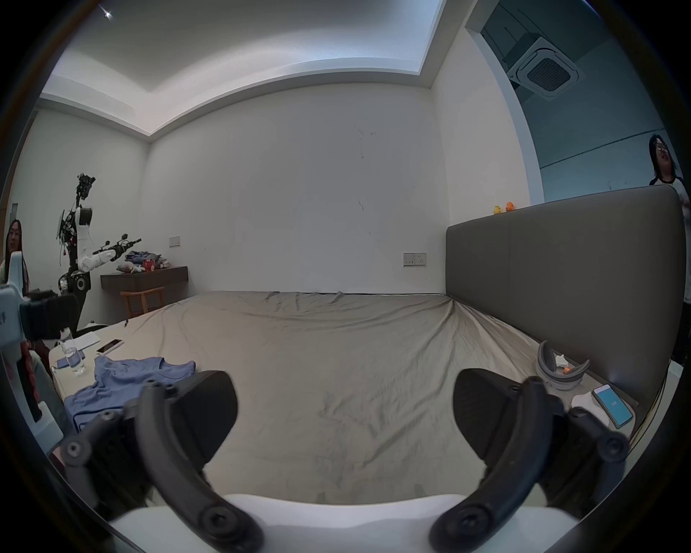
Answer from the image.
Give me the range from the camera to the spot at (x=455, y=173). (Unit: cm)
118.2 cm
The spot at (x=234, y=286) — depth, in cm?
153.8 cm
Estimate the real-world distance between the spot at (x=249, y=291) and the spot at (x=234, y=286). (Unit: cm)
14.4 cm
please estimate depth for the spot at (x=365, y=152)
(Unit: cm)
134.8 cm
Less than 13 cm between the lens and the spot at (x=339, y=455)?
no
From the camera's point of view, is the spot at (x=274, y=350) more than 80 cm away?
no
